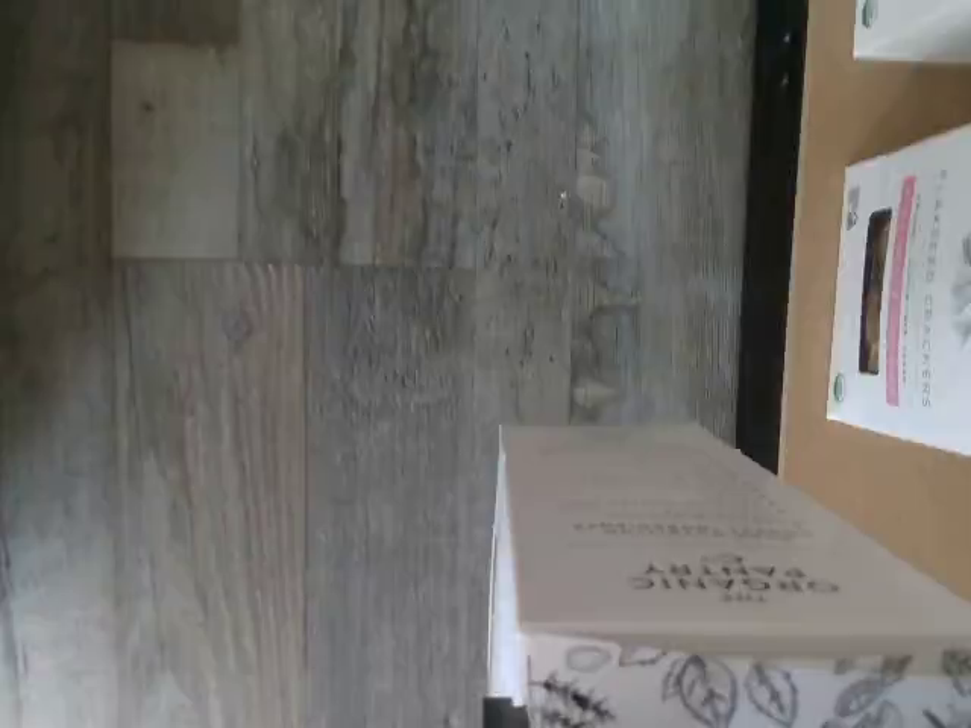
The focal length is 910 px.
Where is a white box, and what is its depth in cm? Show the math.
Pixel: (901, 322)
Edges: (898, 152), (898, 437)
Size in the image = 437 - 152 = 285 px
True size ~ 11.9 cm
Distance = focal length * true size / size in the image = 910 * 11.9 / 285 = 38.0 cm
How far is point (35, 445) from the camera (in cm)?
47.3
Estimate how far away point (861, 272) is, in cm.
40.9
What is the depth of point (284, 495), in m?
0.489
